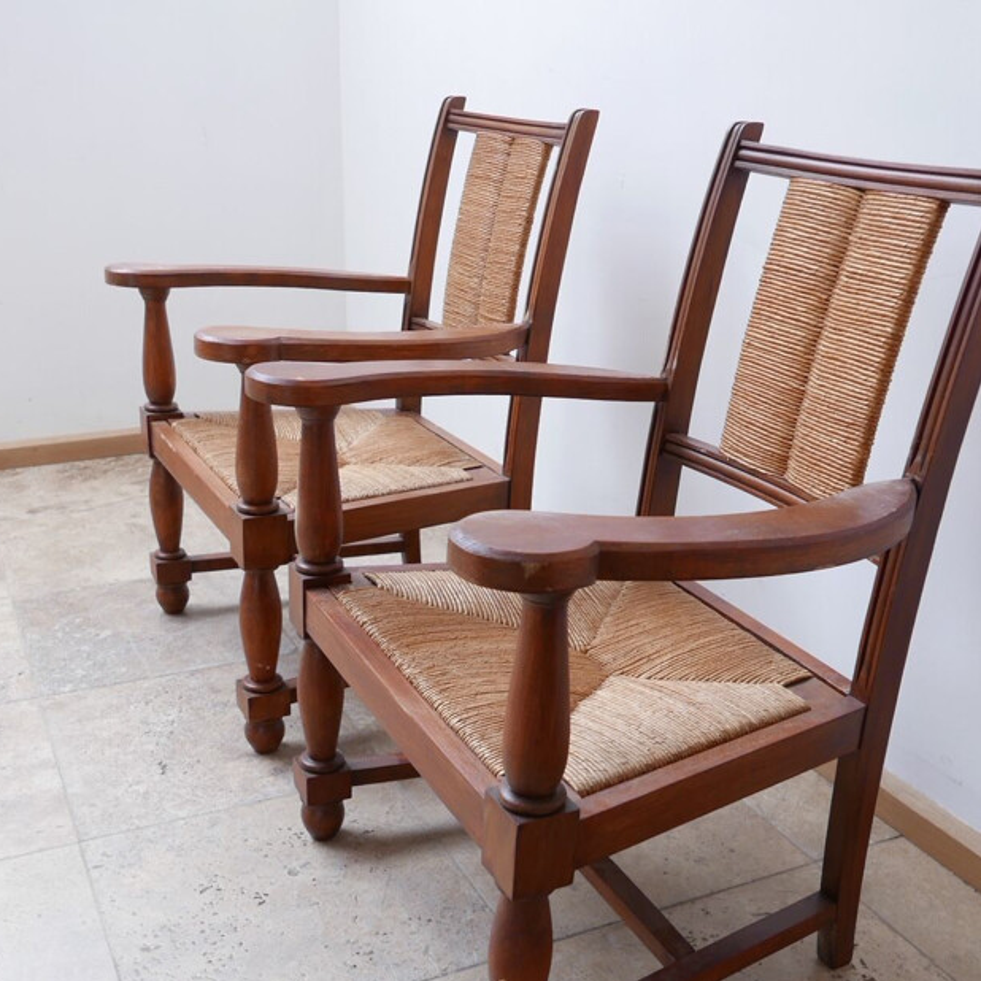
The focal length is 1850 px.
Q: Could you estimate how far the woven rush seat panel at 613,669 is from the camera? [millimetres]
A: 1853 millimetres
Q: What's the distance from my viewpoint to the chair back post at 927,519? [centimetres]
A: 175.2 centimetres
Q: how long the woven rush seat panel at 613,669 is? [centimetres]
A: 47.3 centimetres
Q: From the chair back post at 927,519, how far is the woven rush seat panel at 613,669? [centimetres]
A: 34.2 centimetres
